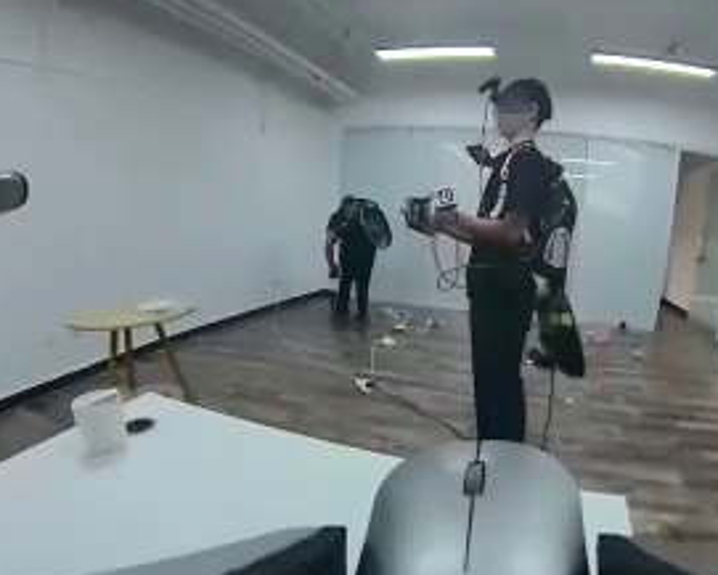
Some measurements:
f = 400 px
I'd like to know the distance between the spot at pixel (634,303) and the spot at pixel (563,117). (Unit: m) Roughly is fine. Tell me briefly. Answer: I'd say 2.2 m.
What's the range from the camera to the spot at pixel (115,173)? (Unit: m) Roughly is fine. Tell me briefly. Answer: Roughly 2.7 m from the viewpoint.
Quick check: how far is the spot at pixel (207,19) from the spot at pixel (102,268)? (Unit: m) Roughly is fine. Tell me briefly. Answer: approx 1.8 m
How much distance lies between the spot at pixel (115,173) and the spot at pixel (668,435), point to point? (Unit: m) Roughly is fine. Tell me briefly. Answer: 3.8 m or so.
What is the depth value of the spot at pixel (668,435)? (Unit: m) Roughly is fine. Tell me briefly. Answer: Approximately 1.6 m.
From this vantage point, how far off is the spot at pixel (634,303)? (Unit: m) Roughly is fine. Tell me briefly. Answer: That's 3.7 m.
